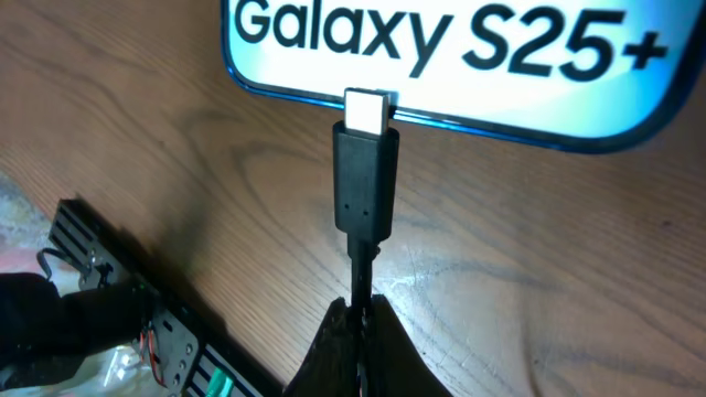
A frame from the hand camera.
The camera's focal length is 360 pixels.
Checking: how far is point (329, 372) from point (291, 160)? (in millimeters) A rough figure will do. Answer: 278 mm
Along the viewing direction, how far away is point (170, 116)? (in millimeters) A rough figure will do. Answer: 399 mm
Compute the depth of point (329, 372) in camera coordinates. (in millimeters) A rough figure will do. Answer: 61 mm
is the camera less than 370 mm away from point (475, 304) Answer: yes
When you look at this photo, can you tell me which of the two, point (291, 160) or point (451, 72), is positioned farther away from the camera that took it? Answer: point (291, 160)
Find the distance between point (264, 65) and the camera. (in millimeters) A rough figure will do. Answer: 77 mm
What is the distance between point (170, 116) and point (451, 72), measured point to point? (in millimeters) A rough figure will do. Answer: 409 mm
need distance point (475, 304) to point (434, 66)
(in millimeters) A rough figure will do. Answer: 230 mm
